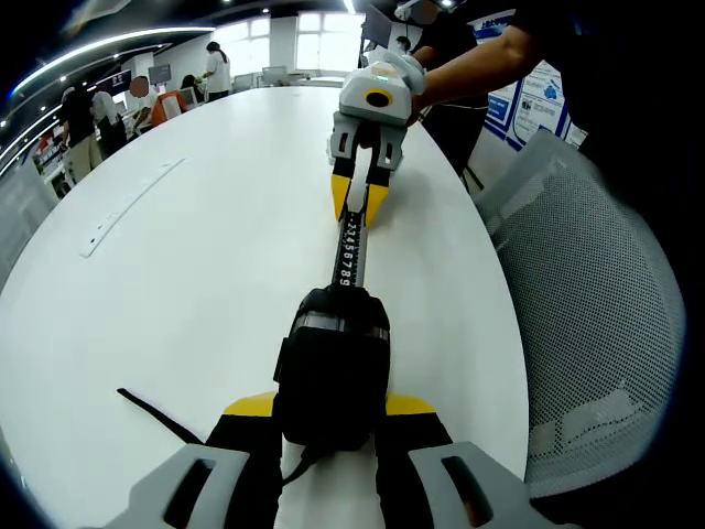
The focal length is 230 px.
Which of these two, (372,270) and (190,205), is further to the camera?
(190,205)

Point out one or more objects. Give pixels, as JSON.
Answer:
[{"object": "grey mesh chair", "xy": [595, 320]}]

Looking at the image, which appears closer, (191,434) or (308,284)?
(191,434)

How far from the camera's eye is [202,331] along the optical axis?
0.169 m

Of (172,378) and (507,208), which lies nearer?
(172,378)

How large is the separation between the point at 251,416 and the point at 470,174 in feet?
9.198

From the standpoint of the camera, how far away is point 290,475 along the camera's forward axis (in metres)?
0.112

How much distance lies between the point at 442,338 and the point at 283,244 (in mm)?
179

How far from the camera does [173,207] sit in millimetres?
267

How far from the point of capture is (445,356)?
17.4cm

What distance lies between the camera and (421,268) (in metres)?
0.230

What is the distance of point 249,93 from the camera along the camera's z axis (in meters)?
1.003

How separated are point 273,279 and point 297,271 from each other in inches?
0.94

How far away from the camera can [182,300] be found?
183 mm

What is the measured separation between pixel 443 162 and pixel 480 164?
2.216m

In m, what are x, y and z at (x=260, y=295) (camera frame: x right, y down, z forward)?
(-0.072, 0.015, 0.196)

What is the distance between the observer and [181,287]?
0.192m

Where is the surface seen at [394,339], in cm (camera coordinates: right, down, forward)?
(4.3, 5.0, 18.1)
